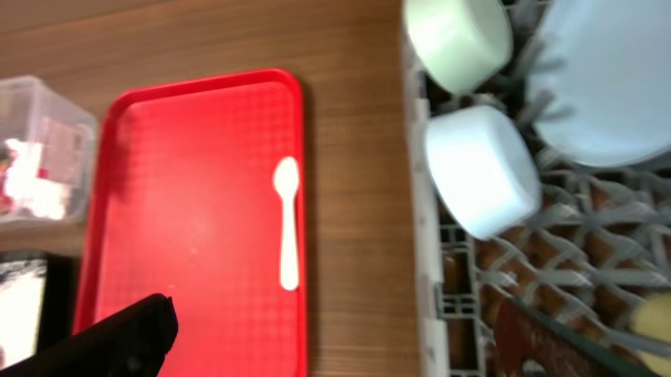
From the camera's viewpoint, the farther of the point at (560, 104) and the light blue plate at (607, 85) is the point at (560, 104).
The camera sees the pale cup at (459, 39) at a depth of 11.4 inches.
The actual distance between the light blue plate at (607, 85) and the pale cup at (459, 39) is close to 5.2 inches.
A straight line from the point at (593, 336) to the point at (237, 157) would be 16.8 inches long.
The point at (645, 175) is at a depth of 13.0 inches.
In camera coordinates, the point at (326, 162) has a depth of 16.5 inches.
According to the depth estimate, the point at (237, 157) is 17.3 inches from the camera.
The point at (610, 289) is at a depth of 12.3 inches.
